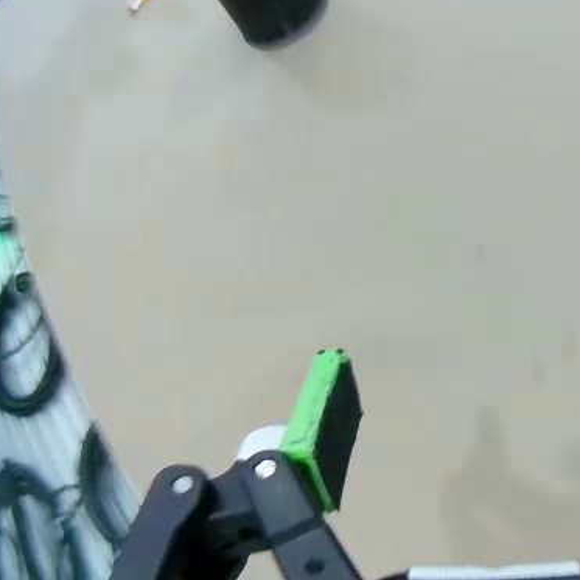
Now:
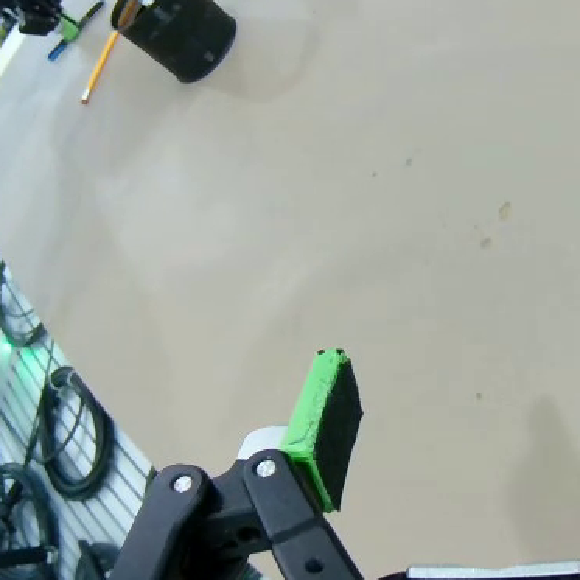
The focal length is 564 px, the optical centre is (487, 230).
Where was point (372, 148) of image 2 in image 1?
[447, 217]
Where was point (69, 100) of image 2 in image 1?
[115, 1]
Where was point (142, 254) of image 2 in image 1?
[154, 222]
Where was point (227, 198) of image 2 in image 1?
[267, 203]
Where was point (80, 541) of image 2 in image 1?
[5, 458]
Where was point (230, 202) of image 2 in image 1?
[270, 210]
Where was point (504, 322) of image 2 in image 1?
[537, 460]
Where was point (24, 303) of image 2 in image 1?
[7, 186]
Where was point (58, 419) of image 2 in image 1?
[11, 322]
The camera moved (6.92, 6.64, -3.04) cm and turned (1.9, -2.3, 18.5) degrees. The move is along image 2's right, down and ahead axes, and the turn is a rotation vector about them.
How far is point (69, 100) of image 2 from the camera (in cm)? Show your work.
Match in image 1: (115, 1)
Lens distortion: too large to triangulate
Estimated depth ≈ 56.2 cm
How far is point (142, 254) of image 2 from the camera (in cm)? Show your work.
Match in image 1: (154, 222)
Lens distortion: too large to triangulate
Estimated depth ≈ 42.3 cm
